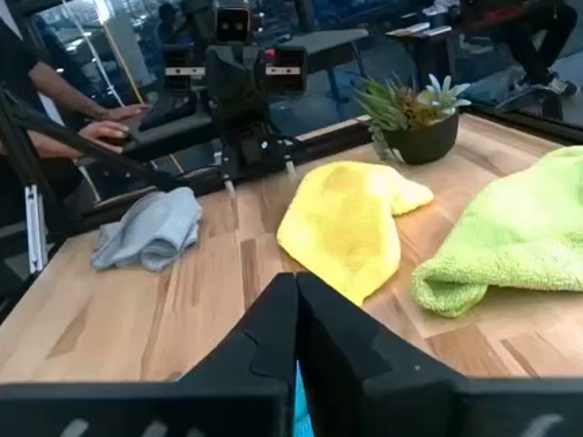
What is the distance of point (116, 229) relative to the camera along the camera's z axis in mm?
620

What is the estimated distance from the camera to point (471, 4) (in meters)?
2.416

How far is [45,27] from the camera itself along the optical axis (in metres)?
3.203

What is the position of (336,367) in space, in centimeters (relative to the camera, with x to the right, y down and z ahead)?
(0.7, 2.3, 7.0)

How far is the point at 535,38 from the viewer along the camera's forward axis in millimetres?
2673

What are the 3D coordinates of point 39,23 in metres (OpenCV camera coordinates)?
(-1.927, -1.494, 3.185)

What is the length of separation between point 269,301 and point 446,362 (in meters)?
0.251

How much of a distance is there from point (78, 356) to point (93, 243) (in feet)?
0.992

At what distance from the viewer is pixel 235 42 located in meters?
0.564

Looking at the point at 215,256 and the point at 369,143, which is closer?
the point at 215,256

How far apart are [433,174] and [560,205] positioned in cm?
18.2

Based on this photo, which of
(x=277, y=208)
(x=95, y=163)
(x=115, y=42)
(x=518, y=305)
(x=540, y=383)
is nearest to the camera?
(x=540, y=383)

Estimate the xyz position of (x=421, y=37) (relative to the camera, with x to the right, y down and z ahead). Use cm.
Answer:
(74.4, -104.5, 256.5)

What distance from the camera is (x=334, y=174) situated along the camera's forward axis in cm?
56.9

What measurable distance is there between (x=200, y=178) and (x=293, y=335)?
28.23 inches

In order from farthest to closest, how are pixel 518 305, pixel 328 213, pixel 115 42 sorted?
pixel 115 42 > pixel 328 213 > pixel 518 305

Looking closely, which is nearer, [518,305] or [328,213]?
[518,305]

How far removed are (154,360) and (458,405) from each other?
1.254 feet

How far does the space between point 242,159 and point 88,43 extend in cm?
319.8

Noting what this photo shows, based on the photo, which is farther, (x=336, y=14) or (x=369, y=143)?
(x=336, y=14)

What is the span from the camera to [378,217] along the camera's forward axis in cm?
42.9

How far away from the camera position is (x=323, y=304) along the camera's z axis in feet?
0.285

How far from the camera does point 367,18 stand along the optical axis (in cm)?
341.4
